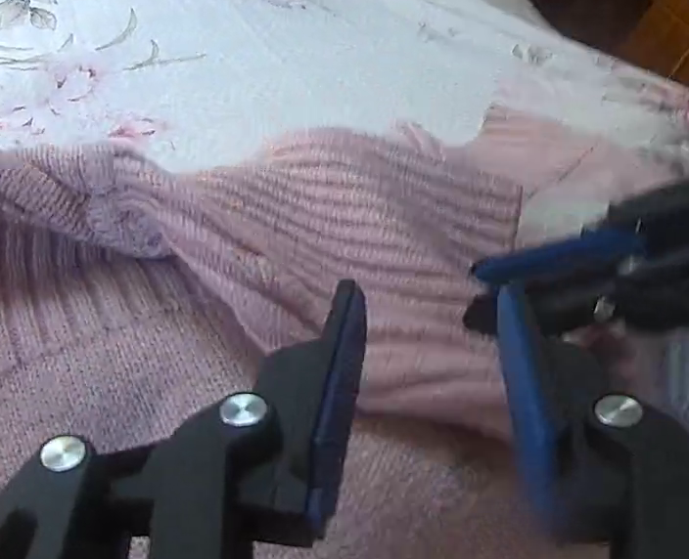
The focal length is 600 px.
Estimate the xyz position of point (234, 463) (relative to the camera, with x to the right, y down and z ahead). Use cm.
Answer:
(-1.5, 2.6, 7.9)

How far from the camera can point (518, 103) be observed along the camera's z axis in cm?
52.2

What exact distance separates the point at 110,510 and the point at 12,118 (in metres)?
0.388

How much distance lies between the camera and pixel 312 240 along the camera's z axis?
0.610 feet

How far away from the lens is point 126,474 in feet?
0.268

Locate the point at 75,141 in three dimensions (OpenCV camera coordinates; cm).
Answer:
(-18.9, -8.6, 38.2)

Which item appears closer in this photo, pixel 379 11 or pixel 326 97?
pixel 326 97

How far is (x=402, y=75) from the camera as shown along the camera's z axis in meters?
0.545

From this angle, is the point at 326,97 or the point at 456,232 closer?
the point at 456,232

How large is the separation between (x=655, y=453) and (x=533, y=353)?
0.031 m

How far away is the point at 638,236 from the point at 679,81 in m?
1.915

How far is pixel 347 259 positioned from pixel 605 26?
7.627 feet

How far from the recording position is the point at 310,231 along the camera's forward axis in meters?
0.188

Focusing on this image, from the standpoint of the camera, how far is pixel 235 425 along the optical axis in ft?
0.277

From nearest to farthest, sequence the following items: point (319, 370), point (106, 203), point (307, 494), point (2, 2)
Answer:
point (307, 494) → point (319, 370) → point (106, 203) → point (2, 2)

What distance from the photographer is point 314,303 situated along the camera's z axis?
18.0 centimetres

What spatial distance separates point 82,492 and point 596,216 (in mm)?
264

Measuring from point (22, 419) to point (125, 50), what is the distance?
0.403 m

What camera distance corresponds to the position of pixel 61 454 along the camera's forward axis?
0.254 feet

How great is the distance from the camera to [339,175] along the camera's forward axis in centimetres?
19.6

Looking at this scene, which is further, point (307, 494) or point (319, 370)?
point (319, 370)

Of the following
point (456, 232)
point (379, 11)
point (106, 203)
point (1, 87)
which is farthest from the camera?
point (379, 11)

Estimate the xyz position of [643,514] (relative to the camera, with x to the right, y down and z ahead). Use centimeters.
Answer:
(3.4, 3.0, 6.3)
